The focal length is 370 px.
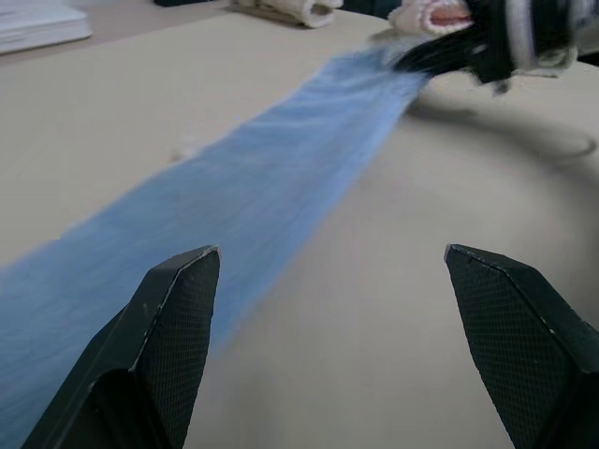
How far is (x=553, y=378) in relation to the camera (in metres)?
0.06

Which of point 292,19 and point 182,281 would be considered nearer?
point 182,281

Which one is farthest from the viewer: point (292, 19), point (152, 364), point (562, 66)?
point (292, 19)

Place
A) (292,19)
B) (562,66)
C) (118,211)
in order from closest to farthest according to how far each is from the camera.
(118,211) < (562,66) < (292,19)

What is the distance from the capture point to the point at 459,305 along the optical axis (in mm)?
98

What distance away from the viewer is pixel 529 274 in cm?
7.4

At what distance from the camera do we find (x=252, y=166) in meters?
0.24

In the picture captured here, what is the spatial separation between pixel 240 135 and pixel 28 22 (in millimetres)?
339

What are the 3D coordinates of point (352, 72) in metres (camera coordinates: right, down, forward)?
(0.055, -0.161, 0.383)

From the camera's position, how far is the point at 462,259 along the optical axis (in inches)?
3.66

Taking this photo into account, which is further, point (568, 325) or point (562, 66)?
point (562, 66)

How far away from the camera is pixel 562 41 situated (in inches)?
10.05

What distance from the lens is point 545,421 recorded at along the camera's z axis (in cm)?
6.2

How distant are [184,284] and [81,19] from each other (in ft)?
1.71

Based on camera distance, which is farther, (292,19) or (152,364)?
(292,19)

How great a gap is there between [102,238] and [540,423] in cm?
19.4

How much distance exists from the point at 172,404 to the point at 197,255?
0.03 metres

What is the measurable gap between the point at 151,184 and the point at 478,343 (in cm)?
20.4

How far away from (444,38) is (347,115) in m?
0.11

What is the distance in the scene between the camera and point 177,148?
26.4 centimetres

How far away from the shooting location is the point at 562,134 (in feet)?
1.01

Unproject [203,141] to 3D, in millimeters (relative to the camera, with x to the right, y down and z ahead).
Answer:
(-71, -62, 272)

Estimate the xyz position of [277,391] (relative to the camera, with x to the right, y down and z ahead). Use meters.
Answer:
(-0.008, 0.058, 0.128)
